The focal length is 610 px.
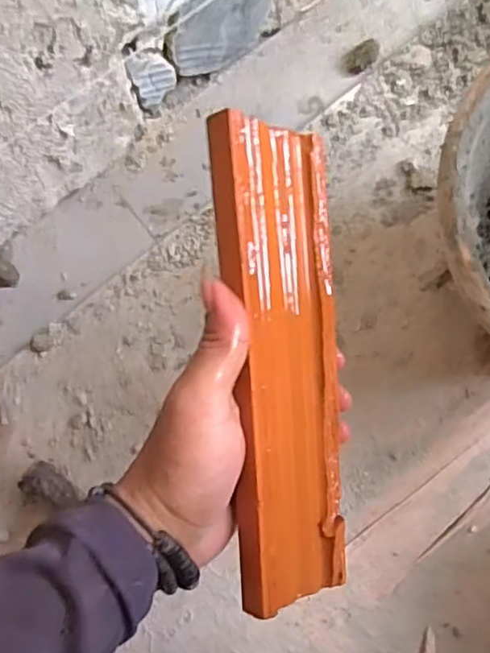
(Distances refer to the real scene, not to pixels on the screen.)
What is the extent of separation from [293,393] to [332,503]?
64 mm

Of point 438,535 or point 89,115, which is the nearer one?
point 438,535

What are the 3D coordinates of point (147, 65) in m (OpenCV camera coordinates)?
(-0.072, -0.200, 0.532)

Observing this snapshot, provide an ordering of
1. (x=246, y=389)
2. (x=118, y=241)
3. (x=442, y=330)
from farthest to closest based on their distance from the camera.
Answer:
(x=118, y=241), (x=442, y=330), (x=246, y=389)

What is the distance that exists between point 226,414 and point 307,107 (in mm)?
399

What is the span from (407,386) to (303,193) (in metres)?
0.245

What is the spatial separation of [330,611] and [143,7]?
0.459m

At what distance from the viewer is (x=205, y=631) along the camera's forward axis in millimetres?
472

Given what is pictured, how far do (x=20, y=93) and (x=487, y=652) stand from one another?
533mm

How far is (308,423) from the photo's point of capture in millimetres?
307

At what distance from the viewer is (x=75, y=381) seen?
52.4 cm

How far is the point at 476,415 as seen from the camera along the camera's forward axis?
489mm

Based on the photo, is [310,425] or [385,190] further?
[385,190]

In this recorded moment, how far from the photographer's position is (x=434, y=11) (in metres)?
0.588

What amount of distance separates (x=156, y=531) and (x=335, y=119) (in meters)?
0.421

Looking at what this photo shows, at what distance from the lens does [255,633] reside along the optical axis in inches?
18.36

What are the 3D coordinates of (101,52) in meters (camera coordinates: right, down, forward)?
(-0.095, -0.184, 0.474)

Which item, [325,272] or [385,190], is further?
[385,190]

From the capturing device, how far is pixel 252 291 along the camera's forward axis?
280 millimetres

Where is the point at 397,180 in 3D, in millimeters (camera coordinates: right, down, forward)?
(133, -123, 541)

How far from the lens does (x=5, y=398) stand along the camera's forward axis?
1.727ft

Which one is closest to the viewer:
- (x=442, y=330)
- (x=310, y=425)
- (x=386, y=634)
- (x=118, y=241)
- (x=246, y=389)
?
(x=246, y=389)

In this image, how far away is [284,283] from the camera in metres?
0.300
